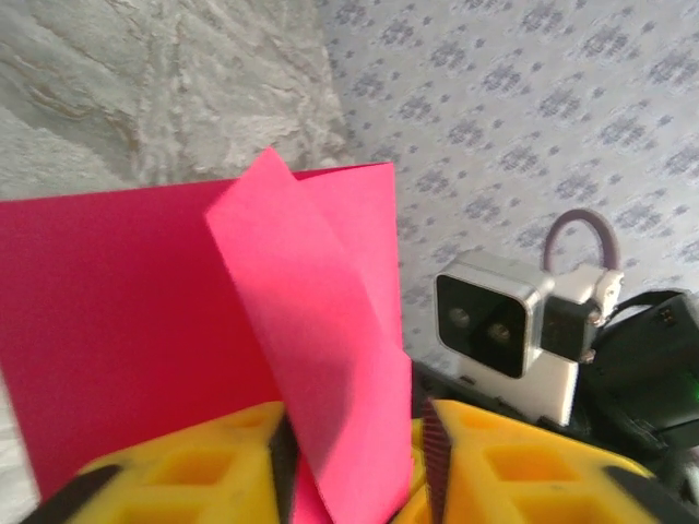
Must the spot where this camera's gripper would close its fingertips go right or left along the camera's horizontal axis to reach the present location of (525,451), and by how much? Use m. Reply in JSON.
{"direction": "right", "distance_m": 0.026}

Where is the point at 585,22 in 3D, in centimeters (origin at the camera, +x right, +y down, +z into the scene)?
(29.8, -31.0, 54.7)

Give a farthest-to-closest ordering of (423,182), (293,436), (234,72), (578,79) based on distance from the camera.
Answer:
(423,182), (578,79), (234,72), (293,436)

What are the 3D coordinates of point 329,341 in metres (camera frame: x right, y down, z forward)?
(-0.005, 0.016, 0.089)

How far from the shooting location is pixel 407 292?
0.707 m

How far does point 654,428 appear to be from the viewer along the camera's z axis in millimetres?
212

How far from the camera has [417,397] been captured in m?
0.201

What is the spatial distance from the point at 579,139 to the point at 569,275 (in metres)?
0.488

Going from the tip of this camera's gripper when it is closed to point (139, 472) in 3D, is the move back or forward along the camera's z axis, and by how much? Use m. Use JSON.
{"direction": "back", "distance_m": 0.032}

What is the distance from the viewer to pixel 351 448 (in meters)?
0.102

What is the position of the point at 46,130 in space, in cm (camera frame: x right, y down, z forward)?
(-18.5, -7.9, 25.4)

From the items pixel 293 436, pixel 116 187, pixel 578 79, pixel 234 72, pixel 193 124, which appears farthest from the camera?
pixel 578 79

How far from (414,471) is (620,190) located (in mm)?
554

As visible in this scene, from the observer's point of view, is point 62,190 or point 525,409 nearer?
point 525,409

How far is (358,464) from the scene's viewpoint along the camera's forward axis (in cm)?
10.7

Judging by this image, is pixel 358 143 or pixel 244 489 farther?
pixel 358 143

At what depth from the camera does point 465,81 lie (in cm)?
61.9

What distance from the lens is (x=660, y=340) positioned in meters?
0.205

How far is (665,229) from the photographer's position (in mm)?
551

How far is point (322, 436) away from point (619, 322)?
0.661 ft

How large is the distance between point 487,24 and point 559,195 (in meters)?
0.260

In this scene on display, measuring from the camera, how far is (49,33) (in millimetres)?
266

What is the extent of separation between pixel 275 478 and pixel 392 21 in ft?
2.313

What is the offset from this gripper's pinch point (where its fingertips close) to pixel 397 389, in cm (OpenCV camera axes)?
(1.0, 0.0, 2.6)

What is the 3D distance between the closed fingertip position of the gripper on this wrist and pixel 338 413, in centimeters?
0.5

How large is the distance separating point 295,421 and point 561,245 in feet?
1.988
